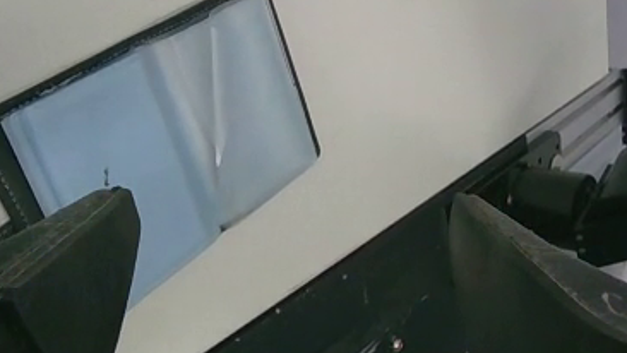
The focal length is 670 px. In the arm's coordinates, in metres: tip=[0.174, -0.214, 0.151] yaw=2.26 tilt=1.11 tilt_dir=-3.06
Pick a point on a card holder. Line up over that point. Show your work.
Card holder: pixel (189, 113)
Going straight down, the gripper lands at: (12, 153)
Offset right in the image ~ 0.078 m
Offset up in the image ~ 0.012 m
Image right, in the arm's axes = (cos(yaw), sin(yaw)) = (cos(2.26), sin(2.26)) = (-0.636, 0.772)
Image up, in the arm's axes = (-sin(yaw), cos(yaw)) = (-0.772, -0.636)
Move = offset right * image right + offset up * image up = 0.078 * (-0.636, 0.772) + 0.012 * (-0.772, -0.636) = (-0.059, 0.053) m
Target = tip + move = (0.174, -0.214) + (-0.059, 0.053) = (0.115, -0.161) m
Length of the move = sqrt((-0.059)**2 + 0.053**2) = 0.079 m
Lined up already (within 0.02 m)? 0.079 >= 0.02, so no
